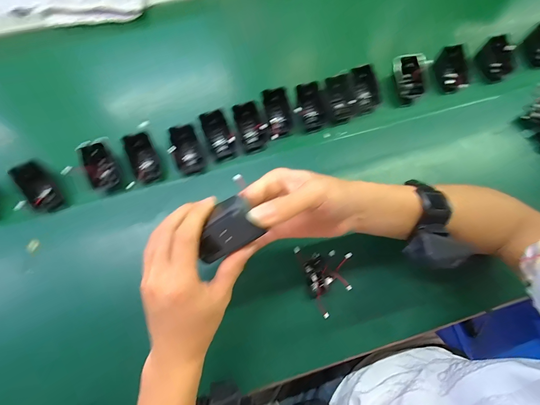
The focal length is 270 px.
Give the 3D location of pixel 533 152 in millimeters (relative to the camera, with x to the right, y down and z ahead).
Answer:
(416, -79, 418)

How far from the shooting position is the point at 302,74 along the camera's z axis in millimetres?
1207

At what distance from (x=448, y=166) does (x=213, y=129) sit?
450mm

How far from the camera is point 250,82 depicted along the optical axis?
4.460ft

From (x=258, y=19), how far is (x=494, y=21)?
813 mm

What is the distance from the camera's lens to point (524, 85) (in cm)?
46.6

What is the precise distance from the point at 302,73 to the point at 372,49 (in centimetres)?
32.3

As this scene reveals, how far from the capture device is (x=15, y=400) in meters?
0.786

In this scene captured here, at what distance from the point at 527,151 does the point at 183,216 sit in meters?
0.530

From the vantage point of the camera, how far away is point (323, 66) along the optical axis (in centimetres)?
114.3

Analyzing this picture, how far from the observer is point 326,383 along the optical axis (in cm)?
42.0

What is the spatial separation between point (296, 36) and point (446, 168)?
873 millimetres

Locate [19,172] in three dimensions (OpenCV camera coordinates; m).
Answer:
(-0.355, -0.042, 0.376)

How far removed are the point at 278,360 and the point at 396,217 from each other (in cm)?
25.0

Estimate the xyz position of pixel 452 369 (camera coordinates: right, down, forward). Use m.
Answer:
(0.224, 0.205, 0.325)

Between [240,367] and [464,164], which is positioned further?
[464,164]

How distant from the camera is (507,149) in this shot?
1.437 feet

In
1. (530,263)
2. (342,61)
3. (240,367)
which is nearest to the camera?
(530,263)

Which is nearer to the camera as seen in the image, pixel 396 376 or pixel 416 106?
pixel 396 376

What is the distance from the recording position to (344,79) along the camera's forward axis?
429 mm

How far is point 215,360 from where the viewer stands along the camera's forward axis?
346 mm

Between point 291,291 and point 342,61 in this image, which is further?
point 342,61

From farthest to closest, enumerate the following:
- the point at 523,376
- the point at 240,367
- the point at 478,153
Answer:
the point at 478,153 > the point at 240,367 > the point at 523,376
